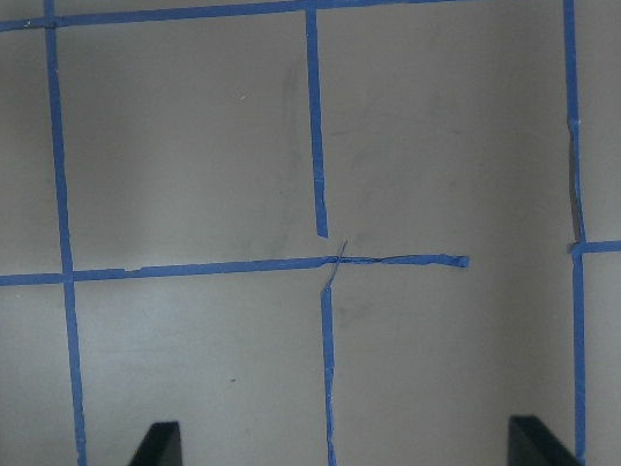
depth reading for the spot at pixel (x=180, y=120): 497 mm
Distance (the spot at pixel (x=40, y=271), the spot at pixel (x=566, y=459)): 497 mm
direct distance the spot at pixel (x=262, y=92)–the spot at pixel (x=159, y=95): 95 mm
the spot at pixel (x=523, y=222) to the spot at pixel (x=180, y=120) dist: 334 mm
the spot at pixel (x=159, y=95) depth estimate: 496 mm
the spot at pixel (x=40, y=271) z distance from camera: 505 mm
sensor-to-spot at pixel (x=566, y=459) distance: 120 mm
